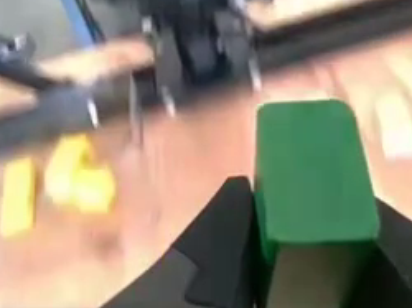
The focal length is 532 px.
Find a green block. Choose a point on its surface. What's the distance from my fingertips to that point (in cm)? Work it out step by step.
Where the fingertips would meet: at (286, 209), depth ~ 10.9 cm
Green block: at (312, 180), depth ~ 7.8 cm
Forward = object depth - fingertip depth = 7.8 - 10.9 = -3.1 cm
Right of the fingertips ~ 0.1 cm
Down from the fingertips ~ -1.0 cm
Distance = sqrt(forward**2 + right**2 + down**2) = sqrt((-3.1)**2 + 0.1**2 + (-1.0)**2) = 3.3 cm
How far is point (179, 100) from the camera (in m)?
0.619
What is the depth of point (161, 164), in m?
0.557
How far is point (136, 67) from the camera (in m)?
0.674
